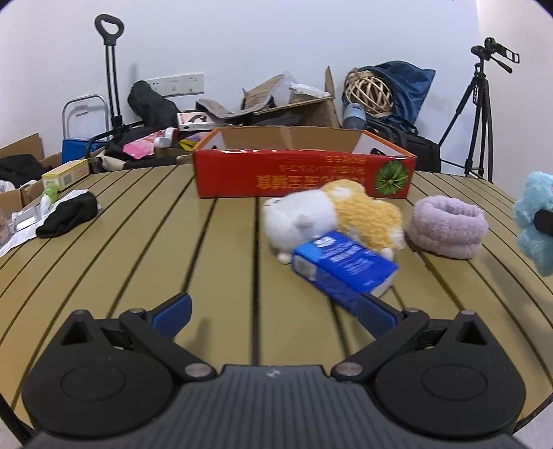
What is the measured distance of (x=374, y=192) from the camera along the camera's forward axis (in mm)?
371

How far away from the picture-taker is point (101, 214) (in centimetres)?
32.7

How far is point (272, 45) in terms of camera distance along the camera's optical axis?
2.815ft

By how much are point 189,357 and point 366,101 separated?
39.98 inches

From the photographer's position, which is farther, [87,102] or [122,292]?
[87,102]

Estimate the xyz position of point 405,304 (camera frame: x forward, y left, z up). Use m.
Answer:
(0.190, -0.109, -0.060)

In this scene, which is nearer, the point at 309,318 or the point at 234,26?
the point at 309,318

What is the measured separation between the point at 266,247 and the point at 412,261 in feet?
0.505

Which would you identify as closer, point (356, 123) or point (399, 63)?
point (356, 123)

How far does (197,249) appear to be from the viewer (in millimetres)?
257

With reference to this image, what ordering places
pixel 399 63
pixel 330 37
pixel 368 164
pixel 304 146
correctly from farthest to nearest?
1. pixel 330 37
2. pixel 399 63
3. pixel 304 146
4. pixel 368 164

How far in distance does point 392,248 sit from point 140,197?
0.369m

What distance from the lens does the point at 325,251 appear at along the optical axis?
207 millimetres

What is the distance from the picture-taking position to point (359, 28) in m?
0.810

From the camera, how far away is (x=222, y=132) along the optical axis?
0.528m

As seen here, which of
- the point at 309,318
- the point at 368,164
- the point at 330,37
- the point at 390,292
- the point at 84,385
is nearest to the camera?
the point at 84,385

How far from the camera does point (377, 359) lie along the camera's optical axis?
0.203ft

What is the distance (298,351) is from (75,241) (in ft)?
0.996

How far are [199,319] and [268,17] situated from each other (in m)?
1.127

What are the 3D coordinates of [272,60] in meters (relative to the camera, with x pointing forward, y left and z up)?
(0.893, 0.008, 0.705)

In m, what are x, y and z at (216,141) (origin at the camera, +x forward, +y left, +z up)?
(0.472, 0.113, 0.176)

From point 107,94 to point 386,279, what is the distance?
1279 mm

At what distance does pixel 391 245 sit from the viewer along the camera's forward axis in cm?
21.1
